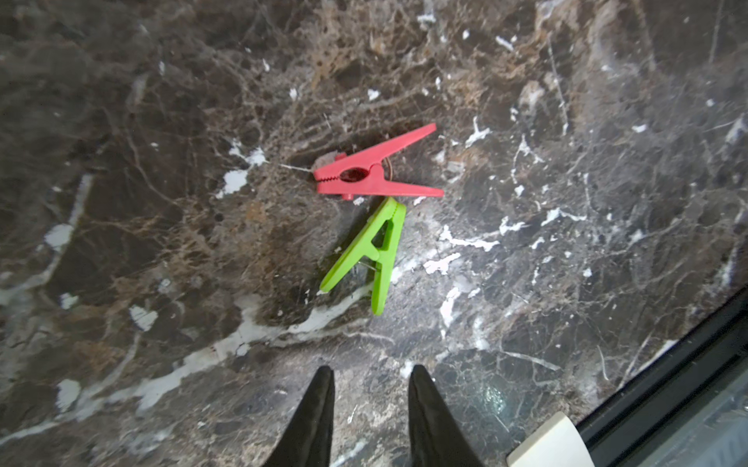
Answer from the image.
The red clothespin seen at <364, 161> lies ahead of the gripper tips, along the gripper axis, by 43 millimetres.
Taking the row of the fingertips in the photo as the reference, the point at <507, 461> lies below it.
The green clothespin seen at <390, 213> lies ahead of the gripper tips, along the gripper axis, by 43 millimetres.
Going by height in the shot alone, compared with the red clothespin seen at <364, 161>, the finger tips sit lower.
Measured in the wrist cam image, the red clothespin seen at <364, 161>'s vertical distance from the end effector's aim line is 65 millimetres up.
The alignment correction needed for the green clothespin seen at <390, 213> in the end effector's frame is 9 millimetres to the right and 44 millimetres up.
